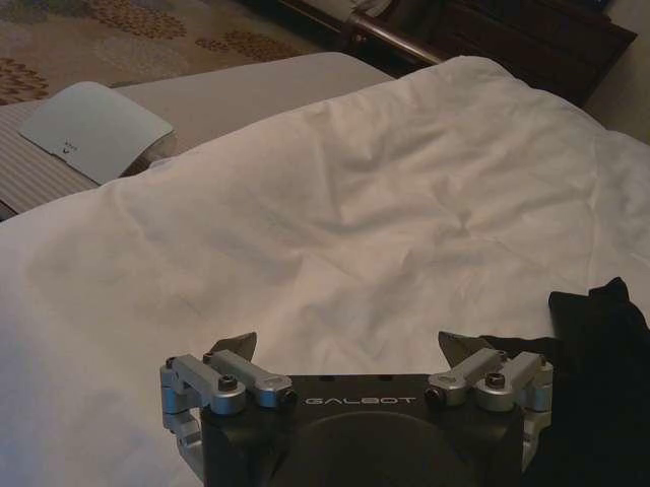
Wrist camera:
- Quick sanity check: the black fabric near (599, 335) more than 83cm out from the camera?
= No.
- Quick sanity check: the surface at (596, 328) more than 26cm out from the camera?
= Yes.
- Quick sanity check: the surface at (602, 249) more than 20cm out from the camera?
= Yes.
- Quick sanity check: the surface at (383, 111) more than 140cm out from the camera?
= No.
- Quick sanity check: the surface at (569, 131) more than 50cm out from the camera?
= Yes.
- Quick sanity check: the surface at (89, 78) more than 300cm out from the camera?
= No.
